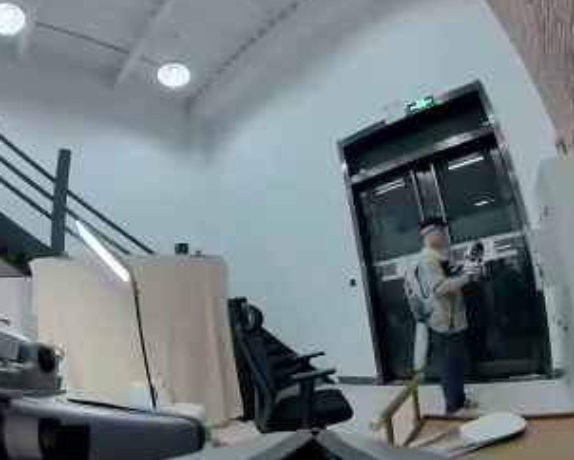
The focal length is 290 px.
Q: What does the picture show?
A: A person wearing a cap and a backpack stands by tall dark double doors in a high-ceilinged room with a chair, a lit lamp and a stair railing.
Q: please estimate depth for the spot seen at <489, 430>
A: 1.6 feet
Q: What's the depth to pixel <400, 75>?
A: 11.1 feet
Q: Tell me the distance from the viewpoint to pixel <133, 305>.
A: 8.1 feet
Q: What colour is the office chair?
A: Black
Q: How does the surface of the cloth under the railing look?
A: It looks plain, with soft vertical folds.
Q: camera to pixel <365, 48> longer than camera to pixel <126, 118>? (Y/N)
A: N
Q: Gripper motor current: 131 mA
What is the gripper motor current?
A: The gripper motor current is 131 mA.
